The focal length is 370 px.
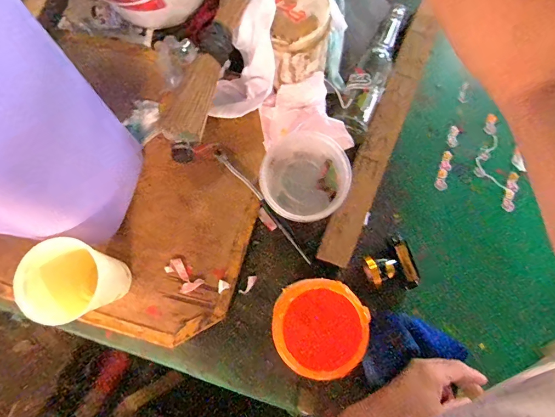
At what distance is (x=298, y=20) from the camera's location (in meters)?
0.432

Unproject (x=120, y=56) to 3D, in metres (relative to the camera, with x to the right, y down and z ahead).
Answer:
(-0.242, -0.235, 0.575)

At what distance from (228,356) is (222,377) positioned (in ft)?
0.096

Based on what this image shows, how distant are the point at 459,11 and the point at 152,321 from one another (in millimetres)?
488

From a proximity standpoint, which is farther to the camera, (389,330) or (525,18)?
(389,330)

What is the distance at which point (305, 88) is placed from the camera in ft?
1.697

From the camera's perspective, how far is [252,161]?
1.809ft

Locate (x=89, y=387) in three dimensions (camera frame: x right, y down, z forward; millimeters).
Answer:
(-738, 702, 1461)

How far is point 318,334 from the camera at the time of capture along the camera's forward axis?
1.184ft

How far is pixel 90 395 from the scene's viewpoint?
1.449 meters

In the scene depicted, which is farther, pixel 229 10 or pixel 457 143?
pixel 457 143

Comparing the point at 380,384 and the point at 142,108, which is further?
the point at 142,108

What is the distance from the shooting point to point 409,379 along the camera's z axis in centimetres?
45.5

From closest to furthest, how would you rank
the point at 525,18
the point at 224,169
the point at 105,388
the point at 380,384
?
the point at 525,18 → the point at 380,384 → the point at 224,169 → the point at 105,388

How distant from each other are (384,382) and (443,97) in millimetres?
421

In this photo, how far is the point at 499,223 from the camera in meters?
0.543

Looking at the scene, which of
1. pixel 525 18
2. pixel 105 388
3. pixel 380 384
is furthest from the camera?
pixel 105 388

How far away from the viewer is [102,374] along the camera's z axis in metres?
1.491

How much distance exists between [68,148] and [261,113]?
285 mm

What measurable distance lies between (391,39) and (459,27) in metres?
0.254

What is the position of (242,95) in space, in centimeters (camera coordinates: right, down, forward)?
(-5.2, -16.8, 55.3)

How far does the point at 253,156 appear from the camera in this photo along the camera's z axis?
1.813 ft

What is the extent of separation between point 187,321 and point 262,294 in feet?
0.354
